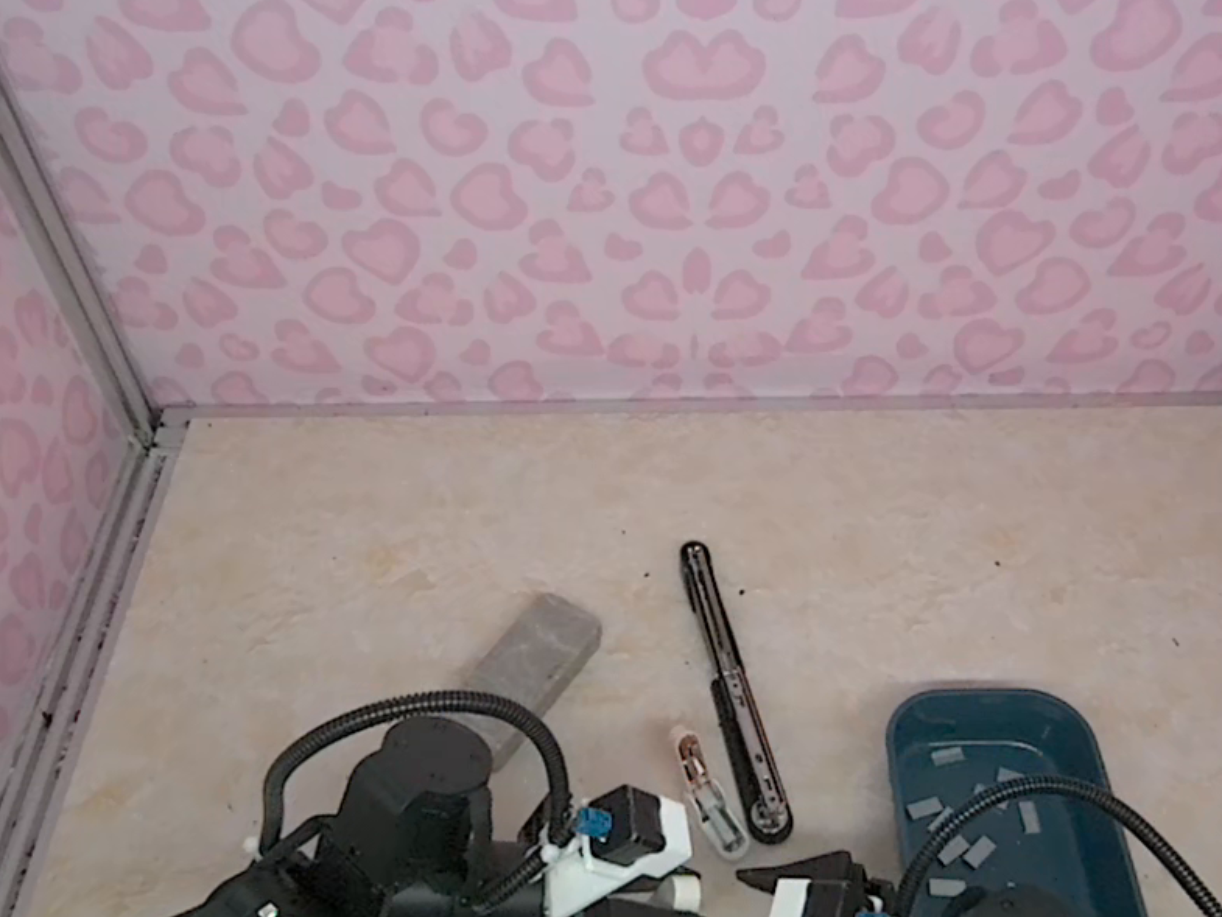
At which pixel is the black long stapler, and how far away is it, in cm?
(752, 751), 94.8 cm
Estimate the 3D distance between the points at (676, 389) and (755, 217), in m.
0.233
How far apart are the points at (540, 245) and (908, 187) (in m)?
0.348
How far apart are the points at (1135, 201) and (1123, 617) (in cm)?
38.8
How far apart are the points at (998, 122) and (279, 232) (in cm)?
66.8
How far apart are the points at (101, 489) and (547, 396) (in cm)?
47.5
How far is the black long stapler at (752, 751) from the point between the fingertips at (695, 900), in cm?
26.7
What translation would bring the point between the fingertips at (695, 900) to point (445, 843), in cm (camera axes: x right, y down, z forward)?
-12.9, -6.6, -11.0
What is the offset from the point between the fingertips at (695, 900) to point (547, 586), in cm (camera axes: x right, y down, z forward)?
-11.9, -15.9, 40.6
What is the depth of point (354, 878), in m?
0.573
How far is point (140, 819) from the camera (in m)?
0.946
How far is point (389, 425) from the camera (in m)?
1.232
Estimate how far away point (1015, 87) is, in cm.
100.0
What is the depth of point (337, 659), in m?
1.047
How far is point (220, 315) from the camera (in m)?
1.180
